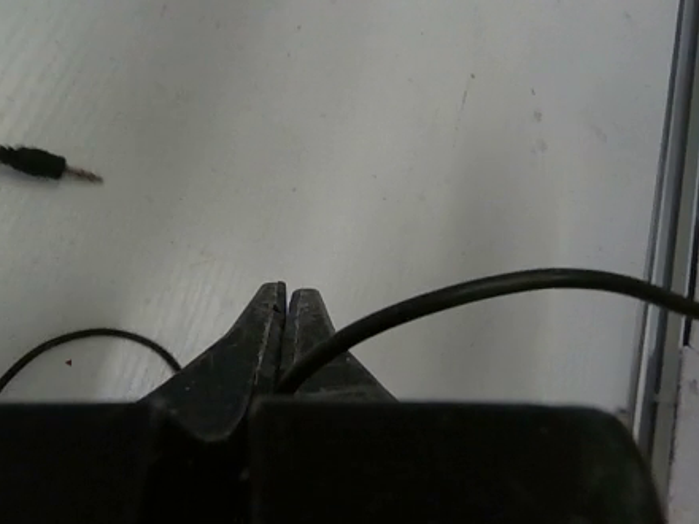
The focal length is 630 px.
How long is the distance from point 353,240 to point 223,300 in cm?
6.3

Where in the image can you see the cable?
[517, 285]

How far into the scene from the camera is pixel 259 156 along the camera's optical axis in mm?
237

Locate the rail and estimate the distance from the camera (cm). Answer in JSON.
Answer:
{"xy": [683, 148], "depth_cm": 41.3}

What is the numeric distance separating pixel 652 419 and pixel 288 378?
33.2cm

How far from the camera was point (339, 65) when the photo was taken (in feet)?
0.86

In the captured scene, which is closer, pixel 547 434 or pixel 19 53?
pixel 547 434

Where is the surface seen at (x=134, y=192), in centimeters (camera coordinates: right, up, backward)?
(-7.4, 2.4, -20.8)

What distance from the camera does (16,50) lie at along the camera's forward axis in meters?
0.19

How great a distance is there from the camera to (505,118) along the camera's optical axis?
32.0 centimetres

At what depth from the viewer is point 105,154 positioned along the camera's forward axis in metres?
0.20

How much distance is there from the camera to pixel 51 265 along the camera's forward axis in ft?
0.63

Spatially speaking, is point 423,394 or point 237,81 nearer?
point 237,81

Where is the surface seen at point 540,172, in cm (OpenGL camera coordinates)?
(10.0, 4.7, -33.1)

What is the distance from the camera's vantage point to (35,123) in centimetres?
19.2

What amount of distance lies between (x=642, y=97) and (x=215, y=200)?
0.980 ft

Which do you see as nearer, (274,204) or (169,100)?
(169,100)

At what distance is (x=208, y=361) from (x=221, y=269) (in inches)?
5.13

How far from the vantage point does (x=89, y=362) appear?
7.68 inches
